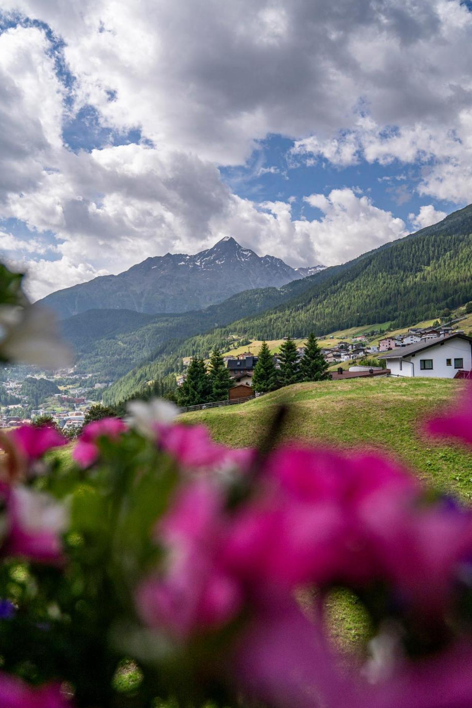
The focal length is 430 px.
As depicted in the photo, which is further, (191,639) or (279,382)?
(279,382)

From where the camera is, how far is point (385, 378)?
20709mm

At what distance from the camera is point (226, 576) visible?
0.70 feet

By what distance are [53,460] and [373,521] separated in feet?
1.24

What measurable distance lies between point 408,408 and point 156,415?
47.1 feet

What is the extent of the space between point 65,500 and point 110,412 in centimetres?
2065

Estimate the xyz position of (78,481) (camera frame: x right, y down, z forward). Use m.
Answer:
(-0.15, 0.12, 0.39)

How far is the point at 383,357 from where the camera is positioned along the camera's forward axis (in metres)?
32.6

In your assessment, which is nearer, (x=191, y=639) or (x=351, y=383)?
(x=191, y=639)

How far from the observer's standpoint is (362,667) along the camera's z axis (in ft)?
0.84

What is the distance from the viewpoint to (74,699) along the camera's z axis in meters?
0.34

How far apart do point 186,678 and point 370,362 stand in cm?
6017

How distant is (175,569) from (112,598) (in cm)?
13

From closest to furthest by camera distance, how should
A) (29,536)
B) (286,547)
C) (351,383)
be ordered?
1. (286,547)
2. (29,536)
3. (351,383)

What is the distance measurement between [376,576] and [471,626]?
0.19 feet

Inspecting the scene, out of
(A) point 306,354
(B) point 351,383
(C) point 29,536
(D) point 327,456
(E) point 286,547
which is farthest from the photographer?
(A) point 306,354

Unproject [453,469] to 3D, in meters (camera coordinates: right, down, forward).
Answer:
(5.00, 2.66, 9.80)

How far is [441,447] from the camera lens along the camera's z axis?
11036 millimetres

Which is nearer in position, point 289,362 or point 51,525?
point 51,525

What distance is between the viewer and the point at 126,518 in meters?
0.27

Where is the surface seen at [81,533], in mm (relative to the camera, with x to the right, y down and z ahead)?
(-114, 132, 311)

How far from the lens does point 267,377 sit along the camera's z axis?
36299mm

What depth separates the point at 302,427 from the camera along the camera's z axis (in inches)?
485
